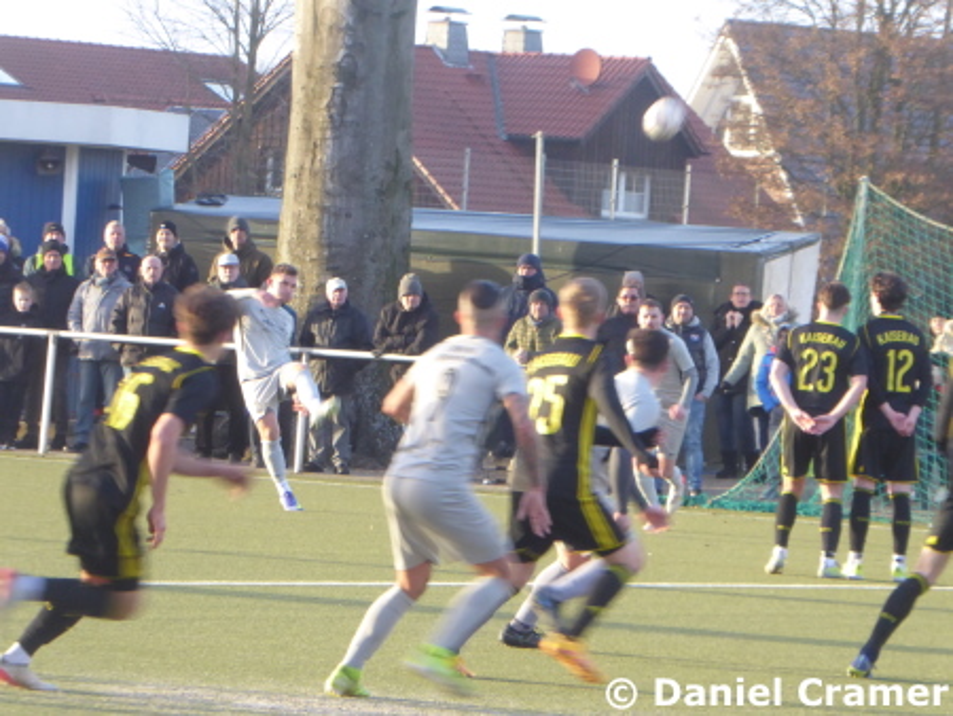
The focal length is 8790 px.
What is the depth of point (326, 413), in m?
62.34
